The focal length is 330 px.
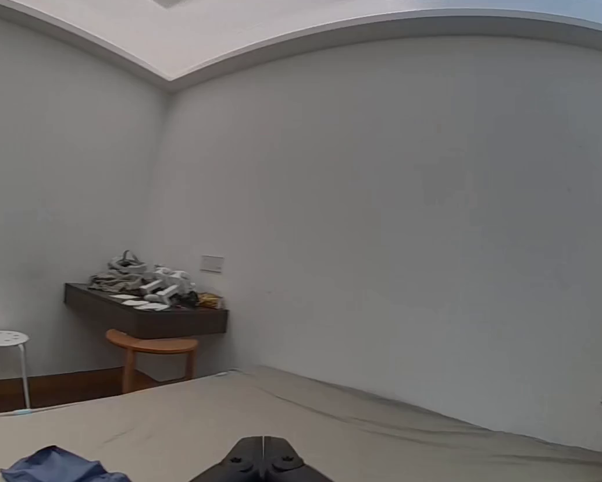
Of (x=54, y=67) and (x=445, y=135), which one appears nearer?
(x=445, y=135)

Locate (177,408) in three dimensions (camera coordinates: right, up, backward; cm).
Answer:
(-40.6, -54.3, -93.3)

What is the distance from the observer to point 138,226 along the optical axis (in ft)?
7.501

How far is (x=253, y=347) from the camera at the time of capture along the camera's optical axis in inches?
67.50

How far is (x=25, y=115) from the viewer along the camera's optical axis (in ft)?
4.854

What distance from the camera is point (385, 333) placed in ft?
4.603

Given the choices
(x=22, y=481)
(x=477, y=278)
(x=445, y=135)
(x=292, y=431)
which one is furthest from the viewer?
(x=445, y=135)

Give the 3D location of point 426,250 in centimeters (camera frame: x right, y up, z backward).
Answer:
(54.6, -2.5, -138.8)

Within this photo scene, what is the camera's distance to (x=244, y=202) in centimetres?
190.3

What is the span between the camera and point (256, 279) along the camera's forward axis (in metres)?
1.776

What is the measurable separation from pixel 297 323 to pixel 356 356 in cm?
34.5

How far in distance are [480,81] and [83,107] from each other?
235.2 cm

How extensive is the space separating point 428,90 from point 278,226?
106.1 cm

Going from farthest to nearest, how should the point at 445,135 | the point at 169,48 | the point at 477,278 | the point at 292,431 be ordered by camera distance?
the point at 169,48 > the point at 445,135 > the point at 477,278 > the point at 292,431

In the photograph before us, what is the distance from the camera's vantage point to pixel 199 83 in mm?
2304

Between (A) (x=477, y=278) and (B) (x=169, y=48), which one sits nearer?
(A) (x=477, y=278)

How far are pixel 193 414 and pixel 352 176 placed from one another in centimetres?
126.3

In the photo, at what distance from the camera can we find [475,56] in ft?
4.593

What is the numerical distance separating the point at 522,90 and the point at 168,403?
200.3 cm

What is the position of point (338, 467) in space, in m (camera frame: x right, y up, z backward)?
(0.117, -0.597, -0.740)

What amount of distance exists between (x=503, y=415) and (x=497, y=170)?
3.381ft

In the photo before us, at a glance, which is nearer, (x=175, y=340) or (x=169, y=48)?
(x=175, y=340)

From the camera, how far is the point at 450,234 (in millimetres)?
1351
